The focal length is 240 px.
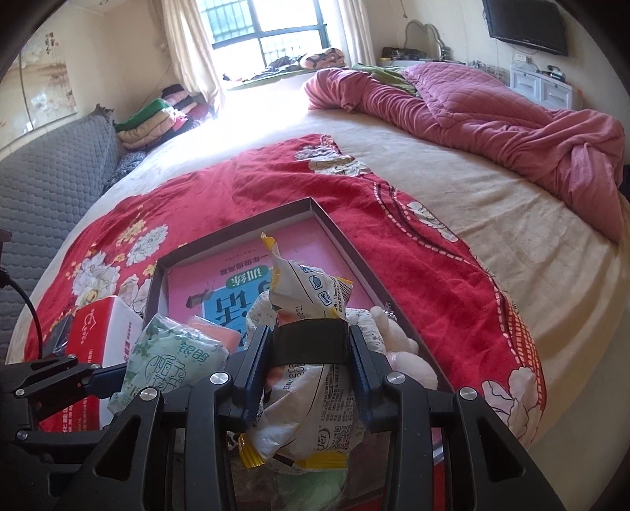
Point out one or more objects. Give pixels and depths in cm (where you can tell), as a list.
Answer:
- white-and-yellow snack bag (306, 299): 10.6 cm
- pink quilt (492, 109)
- white plush toy (405, 346): 13.7 cm
- red blanket (276, 180): 39.0 cm

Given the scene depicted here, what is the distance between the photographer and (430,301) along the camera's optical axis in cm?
20.2

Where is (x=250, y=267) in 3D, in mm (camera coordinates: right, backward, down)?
(-69, -274, -2)

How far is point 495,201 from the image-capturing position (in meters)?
0.281

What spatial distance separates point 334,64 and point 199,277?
3.079m

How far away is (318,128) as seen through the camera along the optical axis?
0.665m

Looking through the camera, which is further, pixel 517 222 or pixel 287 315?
pixel 517 222

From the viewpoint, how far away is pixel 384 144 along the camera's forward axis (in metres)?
0.496

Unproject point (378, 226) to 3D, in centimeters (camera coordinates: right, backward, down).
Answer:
(8.3, -28.2, -5.2)

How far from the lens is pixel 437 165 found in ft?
1.256

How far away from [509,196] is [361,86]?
2.216 feet

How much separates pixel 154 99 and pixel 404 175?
2776 mm

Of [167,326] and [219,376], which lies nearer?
[219,376]

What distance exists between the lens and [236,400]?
0.072m

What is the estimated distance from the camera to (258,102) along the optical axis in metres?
2.219

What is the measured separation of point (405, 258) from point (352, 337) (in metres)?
0.154

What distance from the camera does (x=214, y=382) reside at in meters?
0.074

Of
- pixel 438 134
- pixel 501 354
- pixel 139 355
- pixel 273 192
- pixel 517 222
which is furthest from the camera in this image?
pixel 438 134
